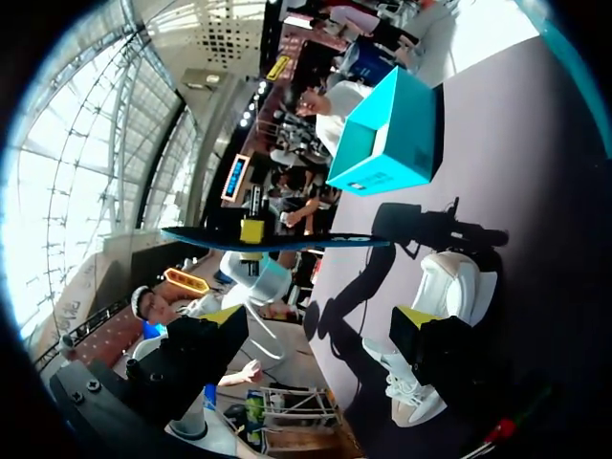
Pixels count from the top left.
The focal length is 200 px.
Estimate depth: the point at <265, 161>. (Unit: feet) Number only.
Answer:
20.7
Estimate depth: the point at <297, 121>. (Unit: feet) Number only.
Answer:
13.5
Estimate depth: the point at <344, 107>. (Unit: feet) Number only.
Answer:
3.5
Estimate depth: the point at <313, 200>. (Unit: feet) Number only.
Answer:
5.5
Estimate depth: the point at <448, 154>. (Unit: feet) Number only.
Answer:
1.1
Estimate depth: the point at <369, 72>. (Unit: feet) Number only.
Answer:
7.2
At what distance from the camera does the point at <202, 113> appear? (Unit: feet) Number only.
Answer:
15.2
